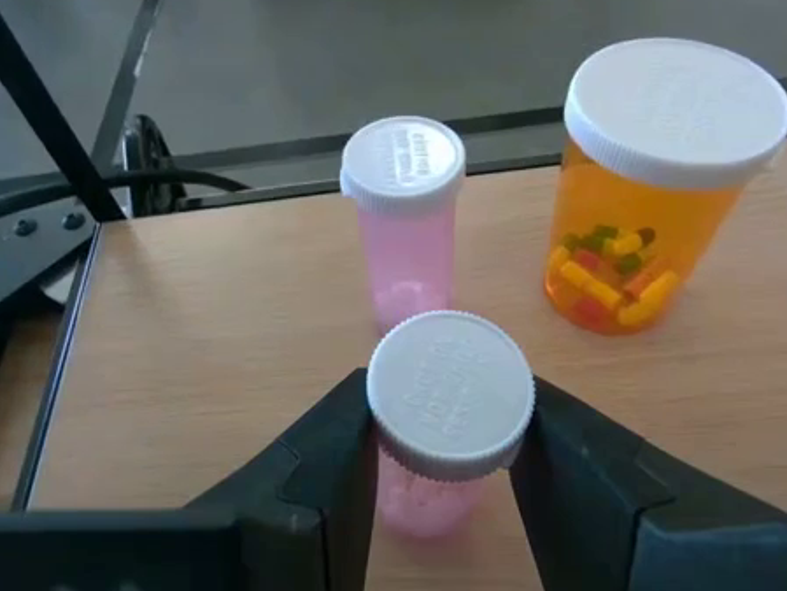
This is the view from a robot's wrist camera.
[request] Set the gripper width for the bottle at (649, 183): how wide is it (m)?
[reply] I'd estimate 0.044 meters.
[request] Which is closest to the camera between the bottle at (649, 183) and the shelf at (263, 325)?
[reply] The closer one is the bottle.
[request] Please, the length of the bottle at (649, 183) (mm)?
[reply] I'd say 75 millimeters.
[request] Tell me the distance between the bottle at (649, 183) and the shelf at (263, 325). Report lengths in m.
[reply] They're about 0.115 meters apart.
